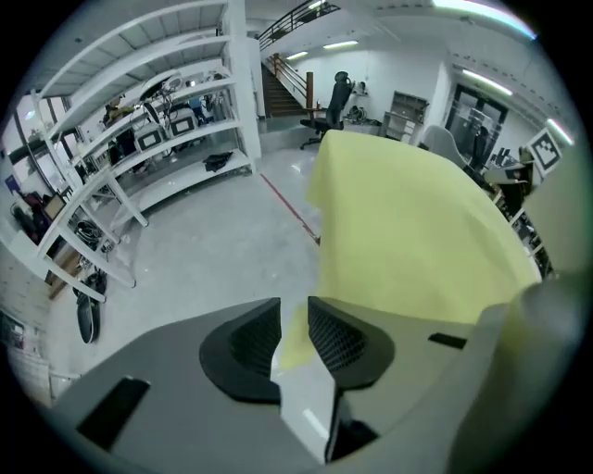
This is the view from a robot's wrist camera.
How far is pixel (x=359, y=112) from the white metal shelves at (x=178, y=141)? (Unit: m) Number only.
3.66
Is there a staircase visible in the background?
Yes, there is.
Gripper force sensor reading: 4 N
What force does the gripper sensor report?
4 N.
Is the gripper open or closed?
Slightly open.
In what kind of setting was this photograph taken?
An indoor workshop or laboratory.
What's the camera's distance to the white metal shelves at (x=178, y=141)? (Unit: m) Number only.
0.93
